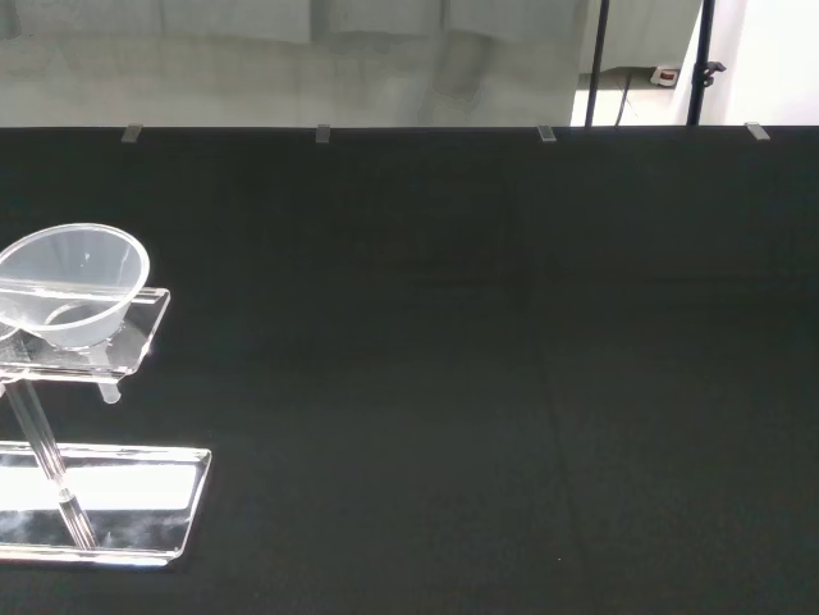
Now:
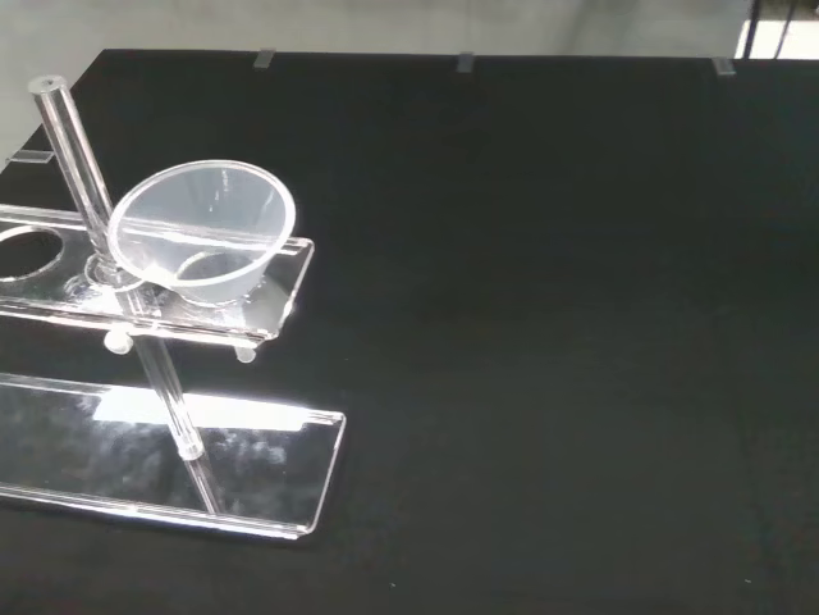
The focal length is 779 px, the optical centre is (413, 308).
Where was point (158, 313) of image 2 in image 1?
[27, 359]
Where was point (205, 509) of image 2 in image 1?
[77, 544]
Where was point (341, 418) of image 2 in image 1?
[207, 454]
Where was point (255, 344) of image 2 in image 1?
[116, 379]
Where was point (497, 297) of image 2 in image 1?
[351, 340]
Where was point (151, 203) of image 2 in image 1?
[20, 264]
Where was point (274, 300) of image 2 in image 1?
[135, 343]
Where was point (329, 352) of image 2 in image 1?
[197, 397]
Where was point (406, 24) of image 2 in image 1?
[270, 101]
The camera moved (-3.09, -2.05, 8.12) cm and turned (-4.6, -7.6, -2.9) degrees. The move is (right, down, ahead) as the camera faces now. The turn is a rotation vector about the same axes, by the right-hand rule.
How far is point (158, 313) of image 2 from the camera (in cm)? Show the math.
Same point in image 1: (27, 359)
Lens distortion: small
Without the rotation = (27, 359) rotated by (4.6, 7.6, 2.9) degrees = (148, 279)
Shift in y = 279 - 313 = -34 px
Pixels from centre = 279 - 308 = -29 px
Depth = (focal length * move down - pixels from centre * move ahead) / shift = (779 * (-2.05) - (-29) * 8.12) / (-34) = (-1596.95 - (-235.48)) / (-34) = -1361.47 / (-34) = 40.0 cm
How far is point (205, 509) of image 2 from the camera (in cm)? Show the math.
Same point in image 1: (77, 544)
Lens distortion: small
Without the rotation = (77, 544) rotated by (4.6, 7.6, 2.9) degrees = (190, 454)
Shift in y = 454 - 509 = -55 px
Pixels from centre = 454 - 308 = 146 px
Depth = (focal length * move down - pixels from centre * move ahead) / shift = (779 * (-2.05) - 146 * 8.12) / (-55) = (-1596.95 - 1185.52) / (-55) = -2782.47 / (-55) = 50.6 cm
